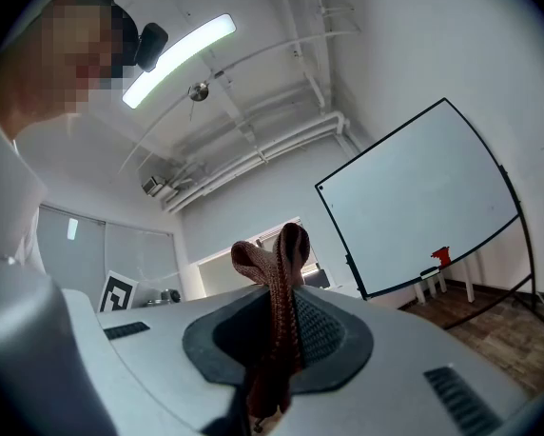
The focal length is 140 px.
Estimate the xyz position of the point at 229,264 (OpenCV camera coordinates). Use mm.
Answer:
(-739, 802, 2406)

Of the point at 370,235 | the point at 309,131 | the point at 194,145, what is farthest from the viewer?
the point at 194,145

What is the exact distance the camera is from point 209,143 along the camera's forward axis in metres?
2.449

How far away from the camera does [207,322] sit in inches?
2.55

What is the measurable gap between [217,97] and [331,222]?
96.78 inches

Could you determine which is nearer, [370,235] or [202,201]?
[370,235]

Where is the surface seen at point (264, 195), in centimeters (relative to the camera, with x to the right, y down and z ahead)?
(-11.6, -36.0, 229.1)

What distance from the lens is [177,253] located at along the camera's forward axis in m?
2.370

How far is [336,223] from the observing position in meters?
0.986

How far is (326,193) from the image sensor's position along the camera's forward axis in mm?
1038

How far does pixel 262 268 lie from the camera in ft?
0.366

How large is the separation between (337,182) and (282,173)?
1409 mm

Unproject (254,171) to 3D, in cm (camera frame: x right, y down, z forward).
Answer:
(-31.5, -81.2, 245.4)

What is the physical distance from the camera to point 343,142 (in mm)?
1970

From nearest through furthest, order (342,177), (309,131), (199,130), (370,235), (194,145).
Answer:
1. (370,235)
2. (342,177)
3. (309,131)
4. (199,130)
5. (194,145)

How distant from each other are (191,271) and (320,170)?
9.470 feet

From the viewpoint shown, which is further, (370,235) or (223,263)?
(223,263)

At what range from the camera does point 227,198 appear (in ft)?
8.243

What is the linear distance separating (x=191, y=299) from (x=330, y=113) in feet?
12.296

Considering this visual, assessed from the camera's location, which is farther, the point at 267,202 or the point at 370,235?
the point at 267,202

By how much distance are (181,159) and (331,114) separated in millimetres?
2851

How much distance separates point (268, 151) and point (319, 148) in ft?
2.781

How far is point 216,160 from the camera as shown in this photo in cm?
273.1
